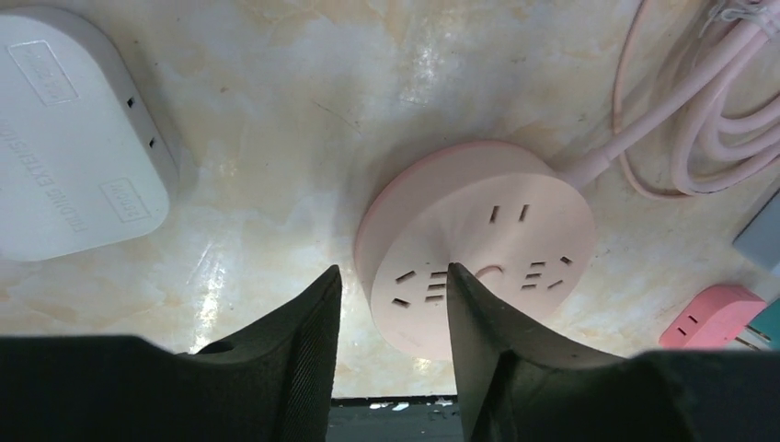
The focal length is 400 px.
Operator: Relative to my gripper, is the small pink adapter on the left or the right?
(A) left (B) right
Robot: B
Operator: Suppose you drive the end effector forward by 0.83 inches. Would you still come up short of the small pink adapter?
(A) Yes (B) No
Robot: A
